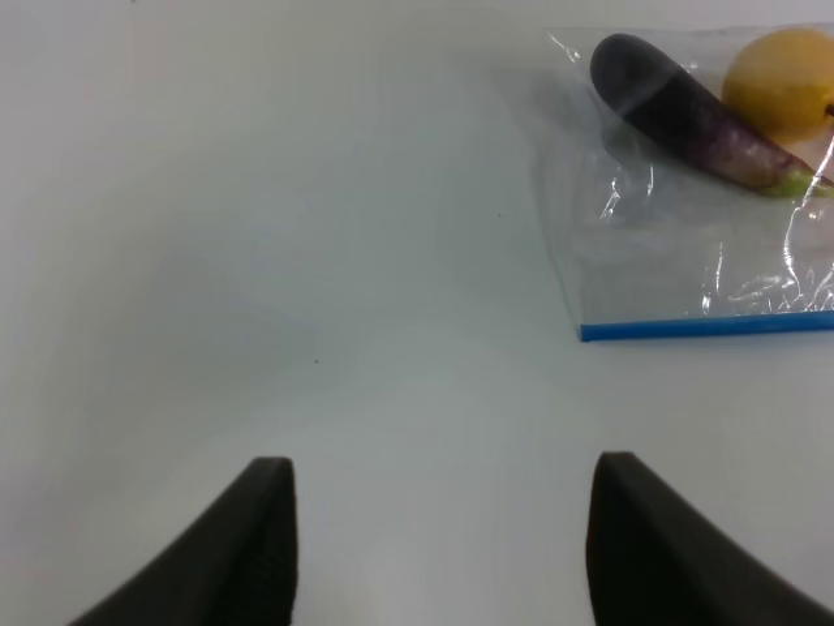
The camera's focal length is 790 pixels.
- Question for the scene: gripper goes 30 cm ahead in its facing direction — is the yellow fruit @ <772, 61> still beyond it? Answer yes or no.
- Yes
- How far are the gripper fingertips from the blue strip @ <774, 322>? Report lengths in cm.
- 32.3 cm
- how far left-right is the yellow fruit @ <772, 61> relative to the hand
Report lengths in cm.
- Right: 19.0 cm
